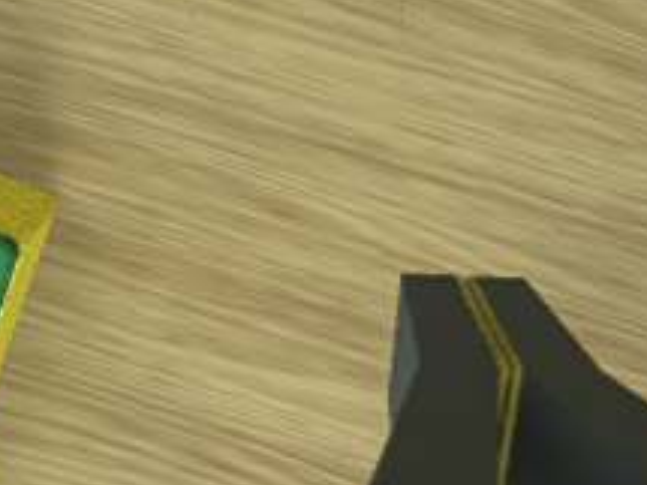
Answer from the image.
estimated depth of the spot at pixel [311, 40] (centimeters) = 19.9
the spot at pixel [540, 158] z distance from camera (centimeters) = 21.2
the spot at pixel [242, 426] camera distance (centimeters) = 23.9
estimated depth of the spot at pixel [627, 323] (centimeters) = 23.0
the spot at pixel [404, 76] distance to camera (centimeters) = 20.3
the spot at pixel [260, 194] z distance from camera (centimeters) = 21.4
